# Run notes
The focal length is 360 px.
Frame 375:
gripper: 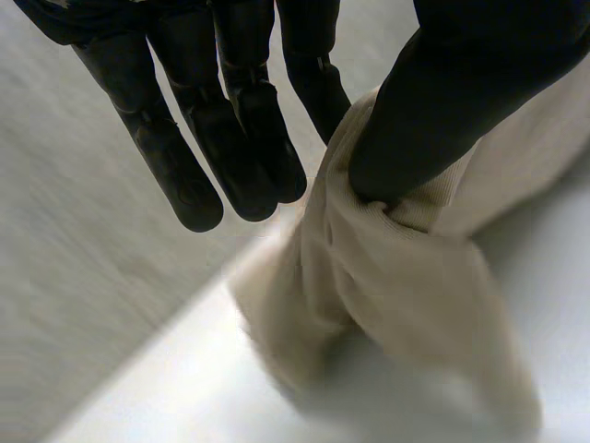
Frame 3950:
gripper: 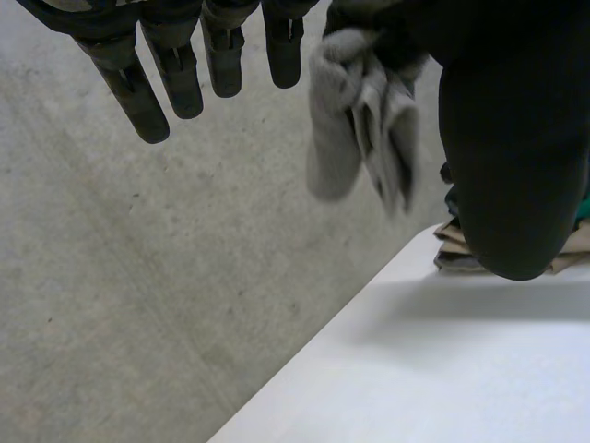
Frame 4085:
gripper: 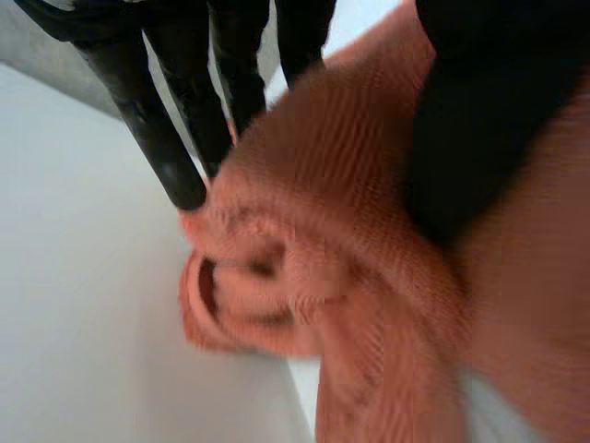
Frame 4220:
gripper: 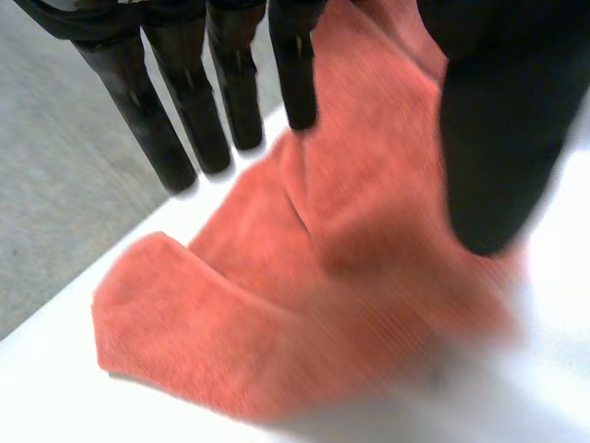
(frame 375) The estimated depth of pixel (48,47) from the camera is twenty-one inches.
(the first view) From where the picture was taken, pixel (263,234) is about twenty-six inches away.
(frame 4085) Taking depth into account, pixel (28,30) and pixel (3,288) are fifteen inches apart.
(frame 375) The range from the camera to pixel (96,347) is twenty-one inches.
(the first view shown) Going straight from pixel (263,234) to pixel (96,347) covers twelve inches.
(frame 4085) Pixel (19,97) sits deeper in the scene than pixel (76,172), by two inches.
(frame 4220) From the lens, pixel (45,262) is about twenty-five inches away.
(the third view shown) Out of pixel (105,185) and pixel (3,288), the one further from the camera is pixel (105,185).
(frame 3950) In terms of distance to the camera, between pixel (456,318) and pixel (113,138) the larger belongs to pixel (113,138).
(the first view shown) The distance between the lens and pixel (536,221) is ten inches.
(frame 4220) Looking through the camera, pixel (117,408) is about twelve inches away.
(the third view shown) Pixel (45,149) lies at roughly thirteen inches from the camera.
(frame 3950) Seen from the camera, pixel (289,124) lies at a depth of thirty-three inches.
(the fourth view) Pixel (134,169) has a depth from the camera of twenty-eight inches.
